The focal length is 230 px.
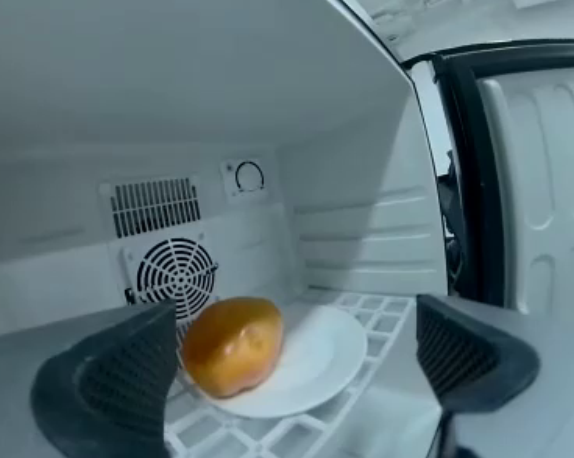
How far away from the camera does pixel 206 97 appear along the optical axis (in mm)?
144

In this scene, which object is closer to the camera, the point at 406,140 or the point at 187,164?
the point at 406,140

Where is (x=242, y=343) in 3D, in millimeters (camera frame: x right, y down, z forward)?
(-31, 82, 163)

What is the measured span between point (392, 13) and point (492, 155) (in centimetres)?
300.8

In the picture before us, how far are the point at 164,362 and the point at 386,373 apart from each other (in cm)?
20.0

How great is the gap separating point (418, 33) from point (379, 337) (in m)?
3.636

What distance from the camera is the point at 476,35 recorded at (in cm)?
170.8

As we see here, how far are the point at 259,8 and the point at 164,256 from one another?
213mm

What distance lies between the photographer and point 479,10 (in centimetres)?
155.4

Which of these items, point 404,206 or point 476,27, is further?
point 476,27

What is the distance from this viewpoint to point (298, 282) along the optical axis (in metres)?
0.354

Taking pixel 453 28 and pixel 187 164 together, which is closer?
pixel 187 164

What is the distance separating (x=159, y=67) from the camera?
0.096 metres

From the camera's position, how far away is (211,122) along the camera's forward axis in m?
0.193

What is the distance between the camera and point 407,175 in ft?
0.731

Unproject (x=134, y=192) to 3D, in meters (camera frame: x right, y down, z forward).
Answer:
(-0.144, -0.030, 0.202)

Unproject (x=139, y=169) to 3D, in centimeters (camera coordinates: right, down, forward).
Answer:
(-14.3, -5.3, 20.3)

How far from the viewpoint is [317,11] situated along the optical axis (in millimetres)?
80

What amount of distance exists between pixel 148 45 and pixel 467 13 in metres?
3.743

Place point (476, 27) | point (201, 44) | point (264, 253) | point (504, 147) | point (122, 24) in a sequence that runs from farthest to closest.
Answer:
point (476, 27) > point (264, 253) > point (504, 147) > point (201, 44) > point (122, 24)

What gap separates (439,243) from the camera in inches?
8.79

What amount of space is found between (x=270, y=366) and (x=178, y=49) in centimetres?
21.9

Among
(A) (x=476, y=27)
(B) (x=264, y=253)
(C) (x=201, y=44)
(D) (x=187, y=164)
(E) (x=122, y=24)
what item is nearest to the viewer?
(E) (x=122, y=24)
